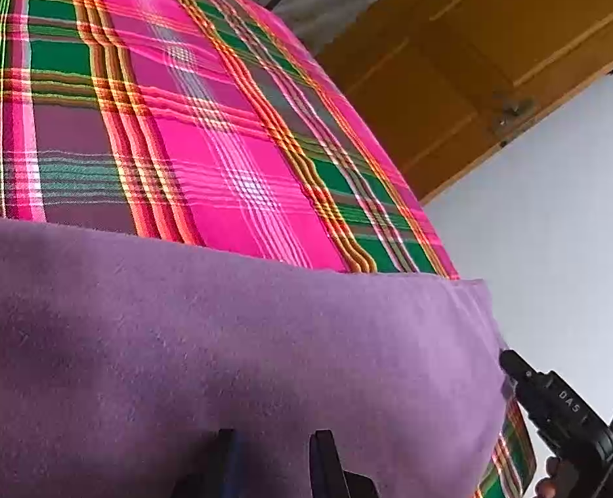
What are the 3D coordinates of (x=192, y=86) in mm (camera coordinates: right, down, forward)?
(-74, -115, 256)

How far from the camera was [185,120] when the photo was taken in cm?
22.2

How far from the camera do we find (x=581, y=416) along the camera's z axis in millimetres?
237

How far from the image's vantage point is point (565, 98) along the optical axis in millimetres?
1044

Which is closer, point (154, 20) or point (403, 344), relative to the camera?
point (403, 344)

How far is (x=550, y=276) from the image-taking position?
1.23 m

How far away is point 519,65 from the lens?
116.1cm

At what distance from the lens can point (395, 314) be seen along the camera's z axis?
0.22m

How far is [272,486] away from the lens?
11.4 cm

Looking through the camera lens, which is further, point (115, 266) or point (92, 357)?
point (115, 266)

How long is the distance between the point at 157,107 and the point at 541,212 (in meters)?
1.39

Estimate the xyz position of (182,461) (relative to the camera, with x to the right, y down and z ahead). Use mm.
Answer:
(-35, 59, 99)

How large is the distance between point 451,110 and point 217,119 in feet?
4.26

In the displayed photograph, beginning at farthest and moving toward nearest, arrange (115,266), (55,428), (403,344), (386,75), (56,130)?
(386,75) → (403,344) → (56,130) → (115,266) → (55,428)

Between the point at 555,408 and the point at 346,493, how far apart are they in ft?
0.88

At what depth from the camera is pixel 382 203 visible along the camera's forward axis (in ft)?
1.17

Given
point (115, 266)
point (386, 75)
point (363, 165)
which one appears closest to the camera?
point (115, 266)

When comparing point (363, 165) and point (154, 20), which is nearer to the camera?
point (154, 20)

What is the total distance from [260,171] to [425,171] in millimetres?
1236

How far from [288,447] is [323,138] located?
28.4 centimetres

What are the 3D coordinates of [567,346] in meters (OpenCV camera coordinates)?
(0.901, 0.280, 1.152)

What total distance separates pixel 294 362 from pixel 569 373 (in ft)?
4.51

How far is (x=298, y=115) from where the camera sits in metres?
0.35
